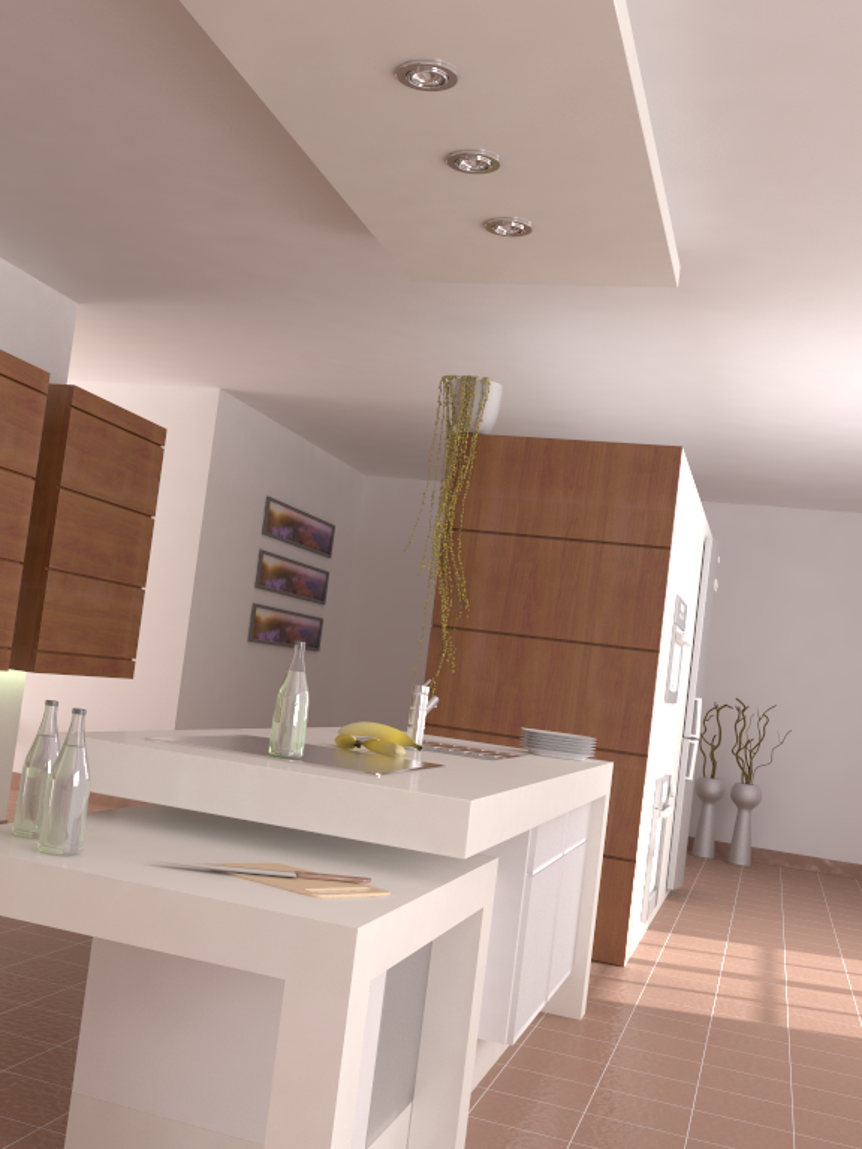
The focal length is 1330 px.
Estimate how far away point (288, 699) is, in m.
2.605
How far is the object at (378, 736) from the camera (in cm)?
318.9
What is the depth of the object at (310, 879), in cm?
213.5
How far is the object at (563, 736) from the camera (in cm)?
415.4
